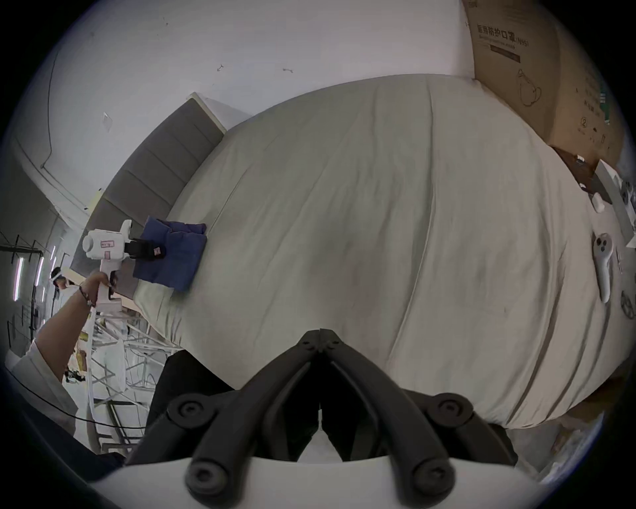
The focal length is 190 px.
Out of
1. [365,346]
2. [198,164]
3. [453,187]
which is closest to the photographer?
[365,346]

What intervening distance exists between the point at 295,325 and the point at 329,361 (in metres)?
0.186

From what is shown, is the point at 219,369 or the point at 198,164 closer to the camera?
the point at 219,369

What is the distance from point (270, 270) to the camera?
0.306 metres

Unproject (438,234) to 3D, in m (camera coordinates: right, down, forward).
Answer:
(0.165, -0.028, 0.224)

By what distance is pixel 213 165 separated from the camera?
0.695 meters

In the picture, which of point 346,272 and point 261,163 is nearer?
point 346,272

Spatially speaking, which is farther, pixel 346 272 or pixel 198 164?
pixel 198 164

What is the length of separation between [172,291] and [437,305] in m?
0.581

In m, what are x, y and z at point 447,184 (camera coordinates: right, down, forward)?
(0.213, -0.115, 0.247)

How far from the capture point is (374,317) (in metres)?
0.214

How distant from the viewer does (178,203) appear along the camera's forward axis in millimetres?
702

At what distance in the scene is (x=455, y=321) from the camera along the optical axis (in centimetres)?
17.2

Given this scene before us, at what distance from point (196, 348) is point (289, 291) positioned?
242 millimetres

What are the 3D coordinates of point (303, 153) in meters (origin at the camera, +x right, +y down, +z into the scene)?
(-0.036, -0.254, 0.429)

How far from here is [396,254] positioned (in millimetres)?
237

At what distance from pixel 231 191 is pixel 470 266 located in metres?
0.568

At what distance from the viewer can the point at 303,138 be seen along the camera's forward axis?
472 mm

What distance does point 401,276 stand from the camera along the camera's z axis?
22.2cm

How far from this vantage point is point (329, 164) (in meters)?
0.370

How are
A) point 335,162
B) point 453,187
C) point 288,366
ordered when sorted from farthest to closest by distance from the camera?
1. point 335,162
2. point 453,187
3. point 288,366

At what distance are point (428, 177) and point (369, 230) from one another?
14.6 cm

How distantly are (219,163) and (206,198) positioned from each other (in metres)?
0.227
